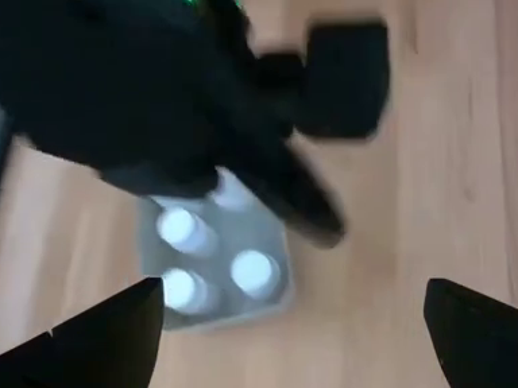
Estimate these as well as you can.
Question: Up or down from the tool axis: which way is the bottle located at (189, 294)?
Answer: down

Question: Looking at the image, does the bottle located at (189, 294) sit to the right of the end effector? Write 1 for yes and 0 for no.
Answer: 0

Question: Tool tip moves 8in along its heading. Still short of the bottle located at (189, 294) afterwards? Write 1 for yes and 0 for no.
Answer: 1

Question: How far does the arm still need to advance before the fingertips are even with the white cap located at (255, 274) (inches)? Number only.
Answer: 10

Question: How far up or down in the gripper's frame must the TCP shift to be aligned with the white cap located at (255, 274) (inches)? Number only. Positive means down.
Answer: 5

